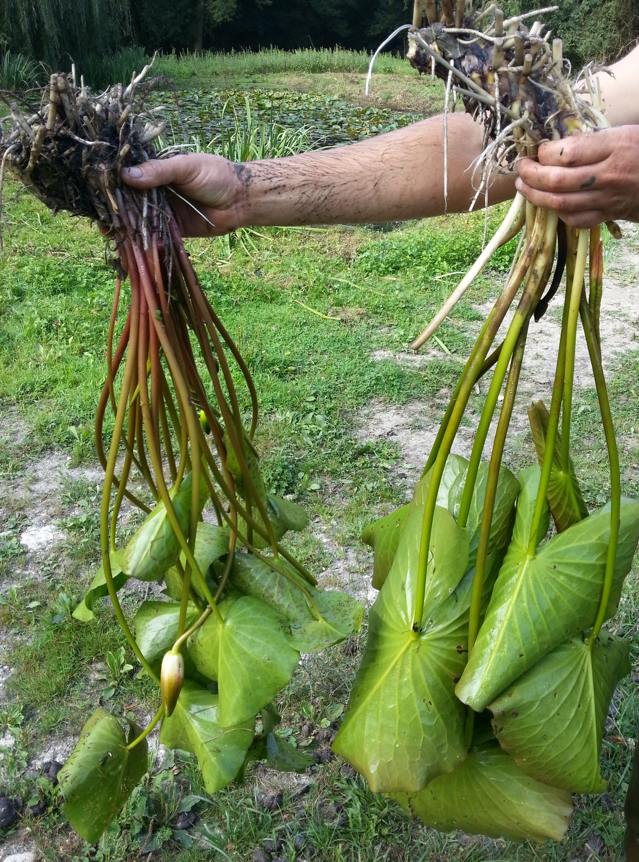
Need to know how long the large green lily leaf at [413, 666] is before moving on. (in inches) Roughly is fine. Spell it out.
Ten inches
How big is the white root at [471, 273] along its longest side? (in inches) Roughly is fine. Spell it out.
Six inches
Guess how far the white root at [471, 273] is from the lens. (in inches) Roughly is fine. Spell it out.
Thirty-four inches
